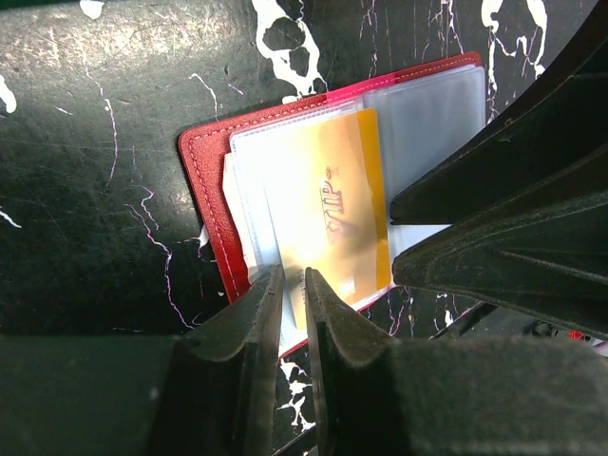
Input: The holder @ column 204, row 190 is how far from the camera?
Output: 5.1 inches.
Input: The spot at column 229, row 234 is how far from the camera?
Output: 5.4 inches.
Input: The spot at column 147, row 126 is how far from the camera?
Output: 4.6 inches.
Input: The spot at column 246, row 70 is how far from the camera?
Output: 5.1 inches.
Input: The spot at column 532, row 19 is how far from the camera?
Output: 8.3 inches.
